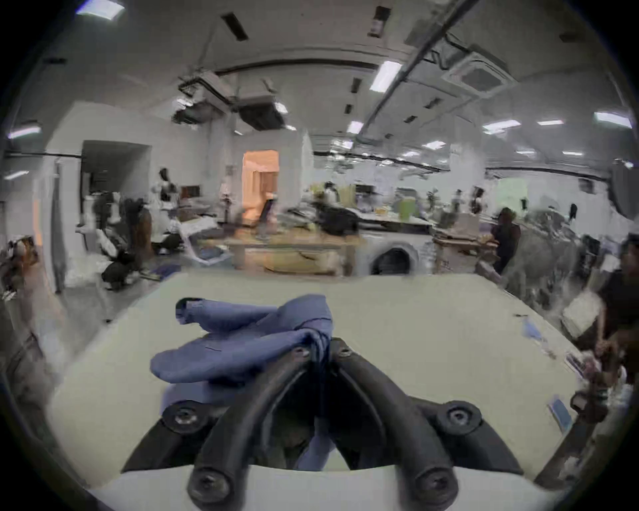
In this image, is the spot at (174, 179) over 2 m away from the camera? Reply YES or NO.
YES.

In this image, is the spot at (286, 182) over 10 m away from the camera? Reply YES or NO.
NO.

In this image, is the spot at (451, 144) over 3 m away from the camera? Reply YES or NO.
YES.

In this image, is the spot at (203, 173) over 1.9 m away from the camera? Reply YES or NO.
YES.

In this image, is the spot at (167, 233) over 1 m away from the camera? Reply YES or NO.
YES.

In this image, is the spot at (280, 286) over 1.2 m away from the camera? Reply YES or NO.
NO.

